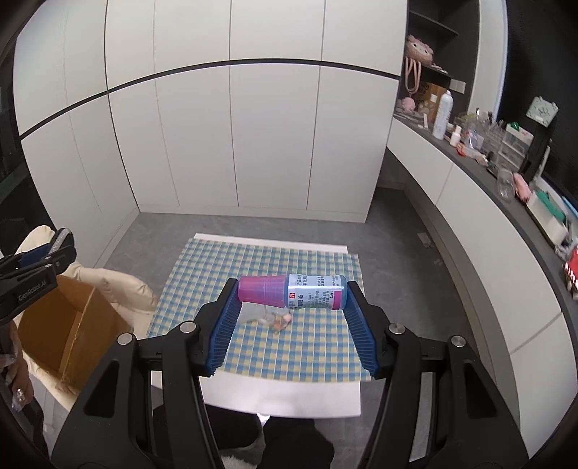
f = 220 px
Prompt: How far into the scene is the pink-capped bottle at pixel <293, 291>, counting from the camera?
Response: about 102 mm

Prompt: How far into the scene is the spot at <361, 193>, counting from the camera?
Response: about 1391 mm

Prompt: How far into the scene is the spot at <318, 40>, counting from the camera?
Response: about 800 mm

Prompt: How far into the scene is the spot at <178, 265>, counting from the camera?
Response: about 646 mm

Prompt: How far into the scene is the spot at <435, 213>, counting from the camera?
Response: about 1443 mm

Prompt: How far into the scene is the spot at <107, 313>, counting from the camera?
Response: about 390 mm

